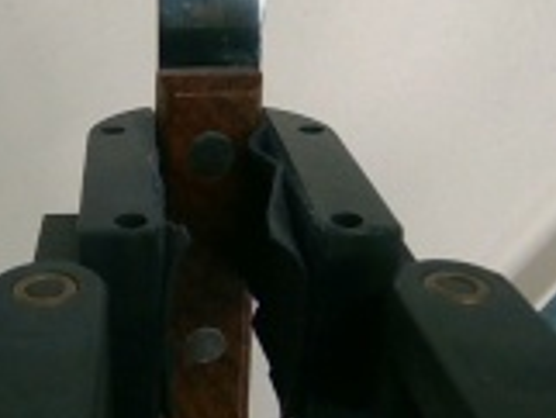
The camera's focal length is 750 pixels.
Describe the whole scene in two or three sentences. Two dark gripper fingers are closed around a brown wooden handle with round metal rivets. A piece of shiny metal extends from the handle at the top of the view. The background is a plain, pale surface.
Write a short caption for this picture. Gripper holding a riveted wooden handle
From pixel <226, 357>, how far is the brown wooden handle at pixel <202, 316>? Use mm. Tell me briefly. Approximately 7mm.
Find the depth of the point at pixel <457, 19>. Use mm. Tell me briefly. Close to 209mm.
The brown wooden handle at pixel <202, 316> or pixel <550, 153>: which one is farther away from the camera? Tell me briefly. The farther one is pixel <550, 153>.
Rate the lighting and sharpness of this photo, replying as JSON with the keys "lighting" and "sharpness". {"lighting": "dim", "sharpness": "soft and slightly blurry"}
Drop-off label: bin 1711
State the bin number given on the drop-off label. Bin 1711
